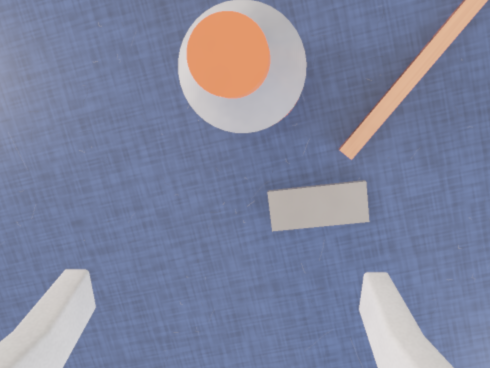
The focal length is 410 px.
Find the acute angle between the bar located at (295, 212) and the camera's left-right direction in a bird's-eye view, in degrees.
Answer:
7
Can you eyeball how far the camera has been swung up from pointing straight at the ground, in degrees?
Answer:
12
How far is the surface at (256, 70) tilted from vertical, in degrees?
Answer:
90
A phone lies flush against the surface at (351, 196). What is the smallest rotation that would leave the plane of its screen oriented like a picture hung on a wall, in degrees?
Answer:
90
